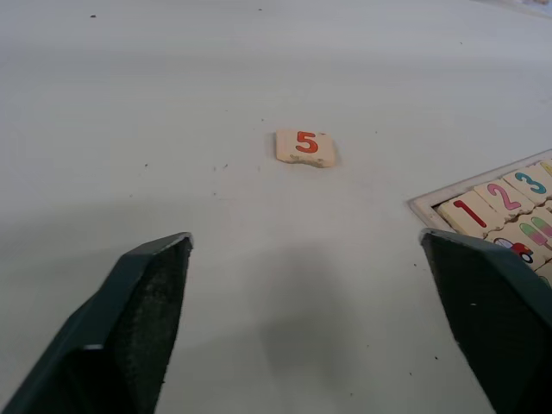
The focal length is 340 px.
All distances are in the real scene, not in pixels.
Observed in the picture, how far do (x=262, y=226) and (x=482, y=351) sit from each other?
4.17 inches

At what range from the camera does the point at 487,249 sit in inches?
2.98

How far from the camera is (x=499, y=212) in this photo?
201 millimetres

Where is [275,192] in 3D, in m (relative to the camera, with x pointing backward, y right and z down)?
(-0.181, 0.000, -0.007)

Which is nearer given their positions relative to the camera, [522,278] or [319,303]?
[522,278]

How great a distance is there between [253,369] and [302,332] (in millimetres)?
24

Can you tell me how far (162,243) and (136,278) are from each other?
2.1cm

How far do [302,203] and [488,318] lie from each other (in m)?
0.115

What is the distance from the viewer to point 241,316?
13.0 centimetres

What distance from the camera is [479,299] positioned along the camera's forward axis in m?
0.075

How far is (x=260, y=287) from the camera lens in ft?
0.461

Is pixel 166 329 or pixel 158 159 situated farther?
pixel 158 159

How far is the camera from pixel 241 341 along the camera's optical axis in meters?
0.123

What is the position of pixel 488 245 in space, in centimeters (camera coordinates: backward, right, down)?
(-7.9, 5.0, 0.9)

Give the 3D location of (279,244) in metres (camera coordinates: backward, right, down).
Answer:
(-0.158, 0.002, 0.018)

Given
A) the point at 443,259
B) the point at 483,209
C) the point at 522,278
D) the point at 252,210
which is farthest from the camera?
the point at 483,209

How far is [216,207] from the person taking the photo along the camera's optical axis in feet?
0.542

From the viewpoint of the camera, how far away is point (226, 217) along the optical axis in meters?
0.162

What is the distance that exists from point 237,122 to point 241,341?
140 millimetres

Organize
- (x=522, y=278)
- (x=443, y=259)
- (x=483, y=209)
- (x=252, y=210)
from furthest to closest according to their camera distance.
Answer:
(x=483, y=209) > (x=252, y=210) > (x=443, y=259) > (x=522, y=278)

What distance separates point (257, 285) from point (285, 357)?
30mm

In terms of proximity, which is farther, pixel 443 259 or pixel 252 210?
pixel 252 210

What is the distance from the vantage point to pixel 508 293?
66mm
